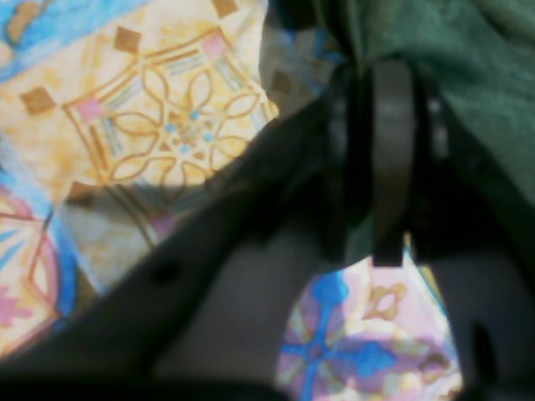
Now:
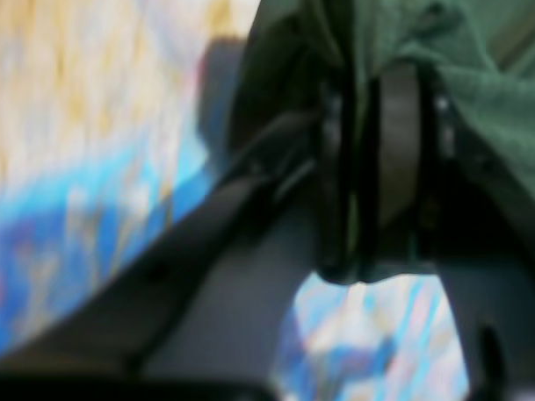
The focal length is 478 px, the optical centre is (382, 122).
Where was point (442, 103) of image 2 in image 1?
on the gripper
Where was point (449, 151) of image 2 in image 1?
on the gripper
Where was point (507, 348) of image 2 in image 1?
on the gripper
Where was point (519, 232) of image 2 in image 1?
on the gripper
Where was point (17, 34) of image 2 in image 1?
out of view
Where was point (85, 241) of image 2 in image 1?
out of view
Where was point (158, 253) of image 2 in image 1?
on the gripper
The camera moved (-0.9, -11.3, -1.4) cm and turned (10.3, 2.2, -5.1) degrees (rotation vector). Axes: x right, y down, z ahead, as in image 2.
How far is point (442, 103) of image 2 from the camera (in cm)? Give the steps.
Match in image 1: it moves with the camera, so can't triangulate
Depth ≈ 9.9 cm
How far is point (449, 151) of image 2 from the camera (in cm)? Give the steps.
Match in image 1: it moves with the camera, so can't triangulate
Depth ≈ 9.1 cm
